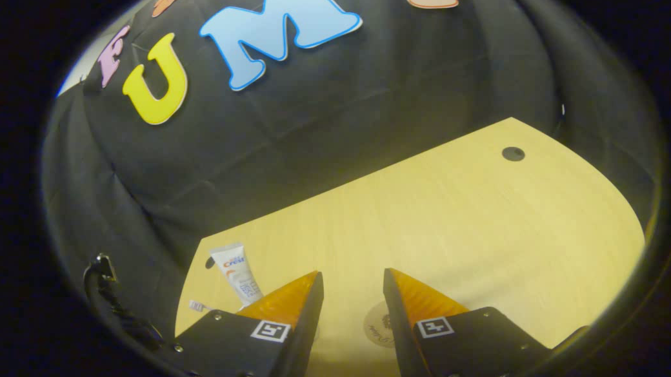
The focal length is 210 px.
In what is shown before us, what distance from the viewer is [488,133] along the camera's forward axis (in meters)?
0.36

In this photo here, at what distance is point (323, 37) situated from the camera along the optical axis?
34.5cm

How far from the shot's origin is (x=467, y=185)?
287 mm

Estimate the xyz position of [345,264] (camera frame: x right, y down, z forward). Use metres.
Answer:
(0.013, 0.125, 0.282)

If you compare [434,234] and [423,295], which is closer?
[423,295]

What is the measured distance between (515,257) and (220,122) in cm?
68.5

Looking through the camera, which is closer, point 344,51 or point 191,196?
point 344,51

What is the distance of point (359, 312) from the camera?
0.687 feet

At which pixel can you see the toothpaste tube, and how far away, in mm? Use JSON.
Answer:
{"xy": [236, 272], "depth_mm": 197}

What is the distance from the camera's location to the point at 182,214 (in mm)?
615

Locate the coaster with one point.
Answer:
(378,327)

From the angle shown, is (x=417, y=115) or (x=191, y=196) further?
(x=191, y=196)

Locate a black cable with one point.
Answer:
[110, 301]

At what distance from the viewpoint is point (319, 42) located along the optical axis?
13.88 inches

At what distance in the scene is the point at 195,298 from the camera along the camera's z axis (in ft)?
1.13

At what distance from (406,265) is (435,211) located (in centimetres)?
10.6

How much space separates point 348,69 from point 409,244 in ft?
1.39

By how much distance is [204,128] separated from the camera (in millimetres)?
488

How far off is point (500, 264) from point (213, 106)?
692mm

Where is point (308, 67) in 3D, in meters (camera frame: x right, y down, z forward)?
(-0.068, -0.312, 0.395)
